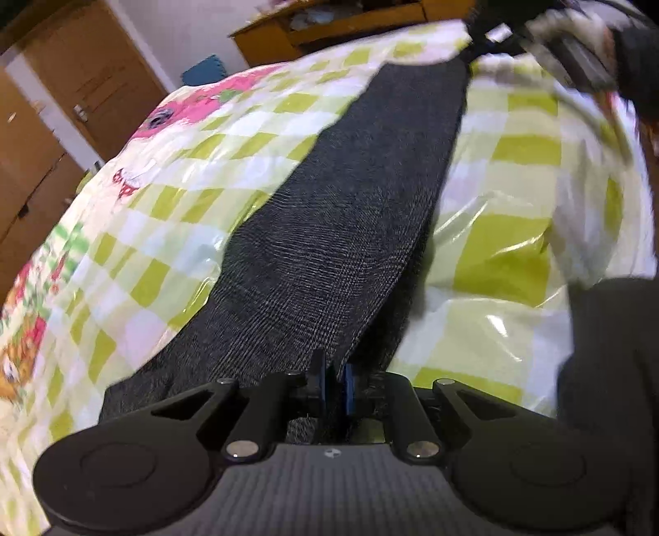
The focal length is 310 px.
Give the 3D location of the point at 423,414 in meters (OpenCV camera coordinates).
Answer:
(0.024, 0.034, 0.074)

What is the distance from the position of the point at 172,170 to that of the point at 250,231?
0.296 metres

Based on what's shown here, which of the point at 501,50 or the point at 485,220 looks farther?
the point at 501,50

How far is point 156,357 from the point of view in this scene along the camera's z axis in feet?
0.763

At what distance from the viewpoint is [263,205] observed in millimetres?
291

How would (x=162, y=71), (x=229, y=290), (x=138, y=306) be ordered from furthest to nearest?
(x=162, y=71)
(x=138, y=306)
(x=229, y=290)

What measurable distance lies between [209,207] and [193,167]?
14.5 cm

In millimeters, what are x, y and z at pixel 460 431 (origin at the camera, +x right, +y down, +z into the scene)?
(32, 35, 65)

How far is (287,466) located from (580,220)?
20.9cm

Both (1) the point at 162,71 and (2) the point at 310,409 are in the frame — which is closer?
(2) the point at 310,409

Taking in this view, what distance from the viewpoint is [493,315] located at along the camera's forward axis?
153 mm

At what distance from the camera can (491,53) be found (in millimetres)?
258

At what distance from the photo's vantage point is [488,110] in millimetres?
245

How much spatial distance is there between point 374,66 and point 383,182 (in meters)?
0.348

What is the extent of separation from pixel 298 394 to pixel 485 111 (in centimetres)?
30.8

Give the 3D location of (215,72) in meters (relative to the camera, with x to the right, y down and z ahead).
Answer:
(-0.932, -1.720, 1.900)

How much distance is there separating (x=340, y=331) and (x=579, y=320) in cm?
14.5

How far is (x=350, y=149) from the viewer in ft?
0.958

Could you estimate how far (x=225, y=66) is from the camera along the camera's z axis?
6.147ft

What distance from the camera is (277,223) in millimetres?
268

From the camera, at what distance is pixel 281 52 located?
3.744 feet

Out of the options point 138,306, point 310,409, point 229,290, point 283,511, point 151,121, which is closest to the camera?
point 283,511

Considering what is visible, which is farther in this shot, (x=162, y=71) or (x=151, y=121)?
(x=162, y=71)
